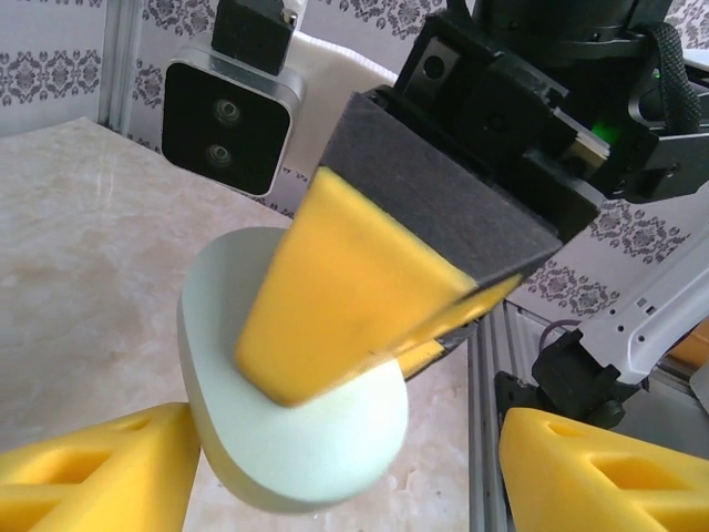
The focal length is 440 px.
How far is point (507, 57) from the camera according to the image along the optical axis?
4.45 inches

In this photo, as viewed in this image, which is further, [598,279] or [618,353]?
[598,279]

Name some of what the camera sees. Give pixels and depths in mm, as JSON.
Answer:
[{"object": "charging case", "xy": [332, 439], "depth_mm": 77}]

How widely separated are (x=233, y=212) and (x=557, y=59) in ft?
1.84

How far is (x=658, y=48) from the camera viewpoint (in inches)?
6.53

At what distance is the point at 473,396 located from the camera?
0.54m

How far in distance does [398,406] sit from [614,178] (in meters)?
0.17

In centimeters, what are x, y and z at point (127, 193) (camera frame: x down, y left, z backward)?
(-10.5, 30.2, -59.6)

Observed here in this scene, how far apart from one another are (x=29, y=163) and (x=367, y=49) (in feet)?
1.60

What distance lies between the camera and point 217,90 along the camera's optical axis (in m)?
0.13

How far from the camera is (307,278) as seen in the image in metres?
0.08

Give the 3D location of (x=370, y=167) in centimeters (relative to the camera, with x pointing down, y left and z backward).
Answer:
(-1.8, -0.4, -7.8)

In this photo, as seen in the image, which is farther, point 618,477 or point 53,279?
point 53,279

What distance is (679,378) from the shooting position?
0.79m

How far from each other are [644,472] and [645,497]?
11 millimetres

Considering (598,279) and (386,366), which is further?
(598,279)

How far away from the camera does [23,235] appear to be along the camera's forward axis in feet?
1.52

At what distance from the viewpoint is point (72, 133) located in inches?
26.13
